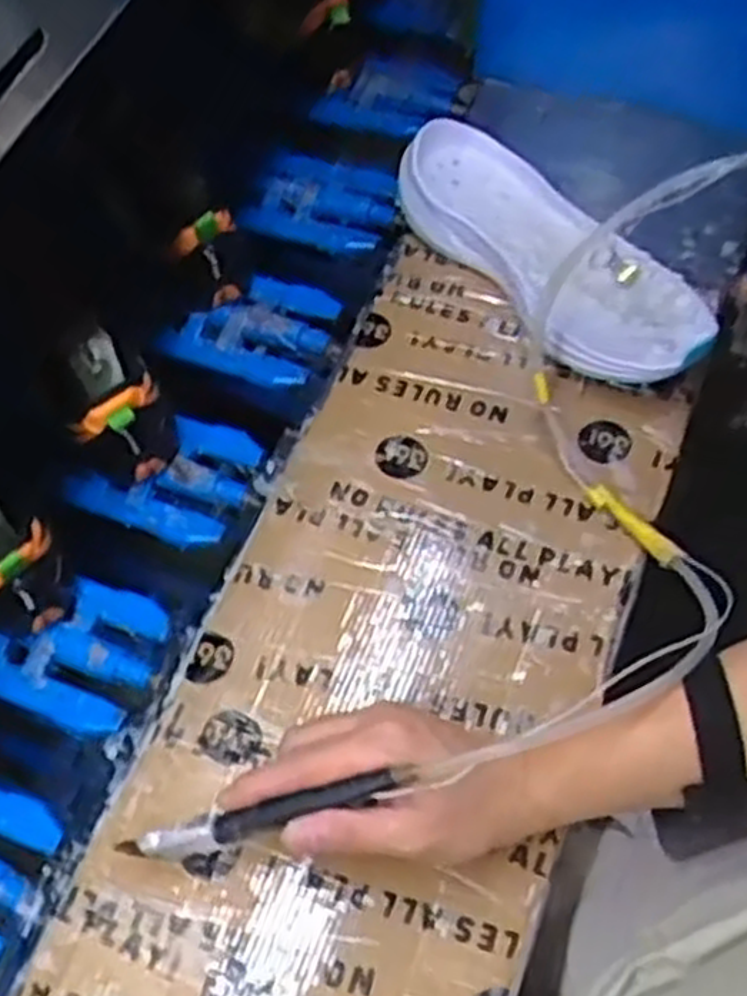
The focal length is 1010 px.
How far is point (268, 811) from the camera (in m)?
0.497
